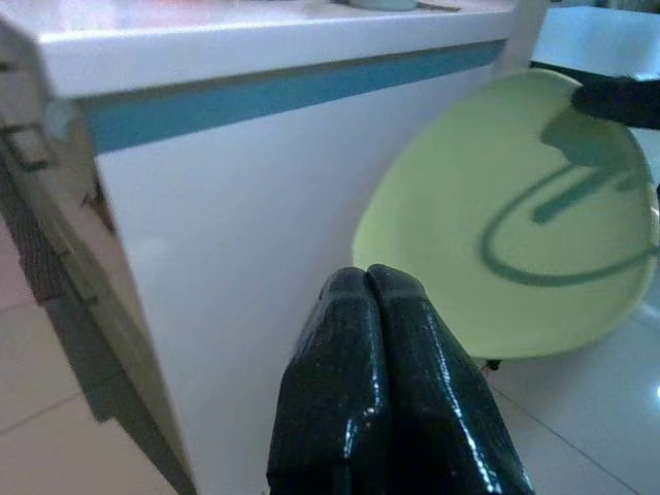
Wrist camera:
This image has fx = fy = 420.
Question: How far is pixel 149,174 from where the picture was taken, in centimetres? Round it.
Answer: Around 35 centimetres

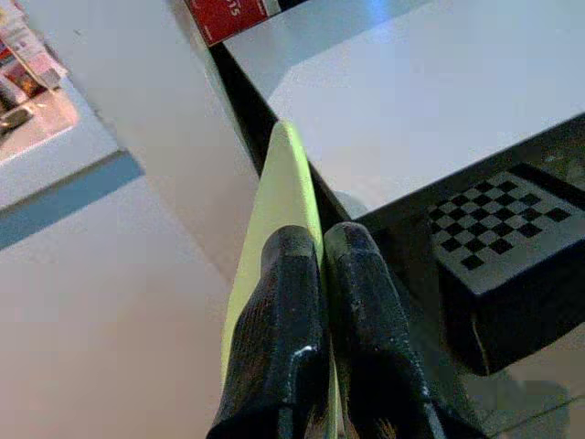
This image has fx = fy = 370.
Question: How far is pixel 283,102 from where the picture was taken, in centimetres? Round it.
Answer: Around 39 centimetres

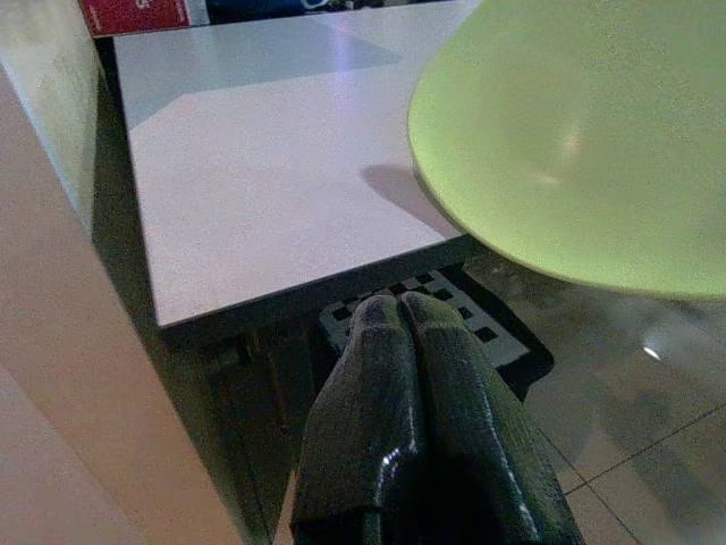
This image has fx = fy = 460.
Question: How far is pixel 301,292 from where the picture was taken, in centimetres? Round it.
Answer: Around 20 centimetres

